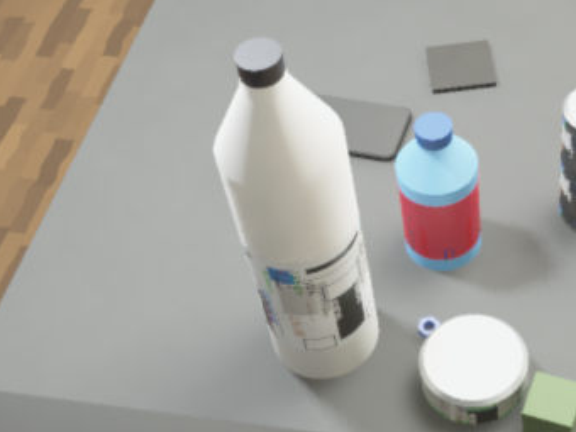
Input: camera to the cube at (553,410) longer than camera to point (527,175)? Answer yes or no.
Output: no
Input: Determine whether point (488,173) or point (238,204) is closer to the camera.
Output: point (238,204)
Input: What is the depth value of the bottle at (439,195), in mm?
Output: approximately 884 millimeters
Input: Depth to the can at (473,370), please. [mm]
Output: approximately 849 millimeters
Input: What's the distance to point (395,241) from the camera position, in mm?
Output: approximately 988 millimeters
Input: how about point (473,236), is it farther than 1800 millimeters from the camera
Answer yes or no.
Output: no
